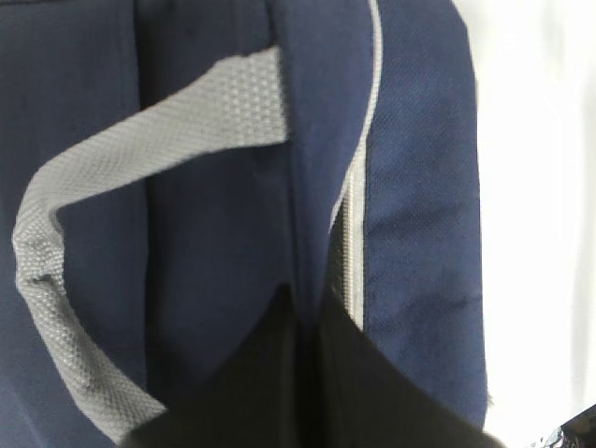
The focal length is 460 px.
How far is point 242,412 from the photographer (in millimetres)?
64

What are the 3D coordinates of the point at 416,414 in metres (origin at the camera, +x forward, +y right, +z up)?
(0.065, 0.016, -0.026)

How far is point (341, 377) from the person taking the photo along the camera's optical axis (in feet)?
0.250

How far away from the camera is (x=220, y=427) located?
0.194 feet

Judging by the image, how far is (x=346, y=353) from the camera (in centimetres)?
8.4

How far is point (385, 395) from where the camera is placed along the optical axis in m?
0.071

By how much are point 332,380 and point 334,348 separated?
0.035ft

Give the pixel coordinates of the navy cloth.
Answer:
(212, 234)

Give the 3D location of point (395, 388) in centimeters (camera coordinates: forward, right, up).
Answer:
(7.4, 1.5, -2.6)

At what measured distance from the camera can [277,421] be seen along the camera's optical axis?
0.202 ft

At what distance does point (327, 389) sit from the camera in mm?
75

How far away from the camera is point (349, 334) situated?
0.092 meters
